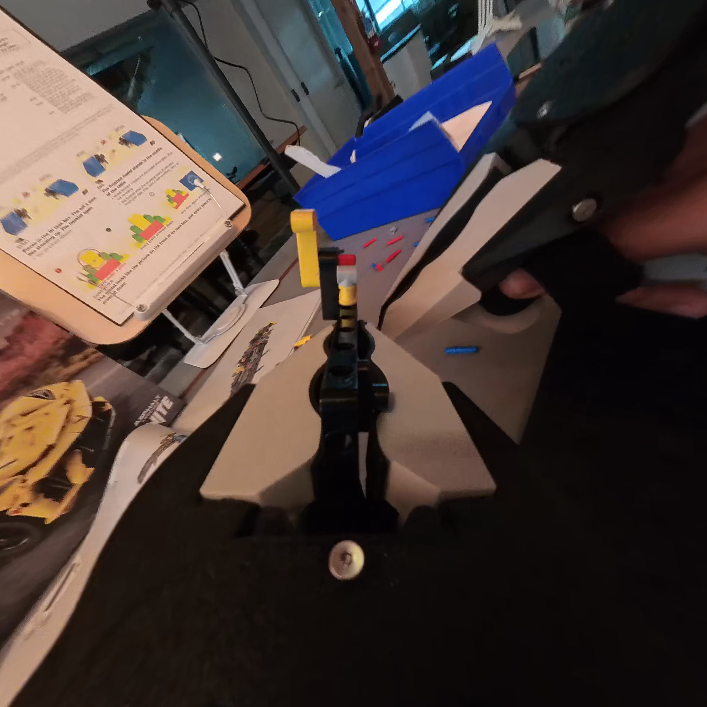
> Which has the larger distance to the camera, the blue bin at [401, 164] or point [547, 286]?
blue bin at [401, 164]
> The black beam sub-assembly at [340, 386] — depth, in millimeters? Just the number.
80
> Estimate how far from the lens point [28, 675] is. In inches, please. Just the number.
11
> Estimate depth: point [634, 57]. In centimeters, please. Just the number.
8
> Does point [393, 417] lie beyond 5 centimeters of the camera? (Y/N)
Y.
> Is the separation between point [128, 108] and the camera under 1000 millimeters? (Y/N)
Y.
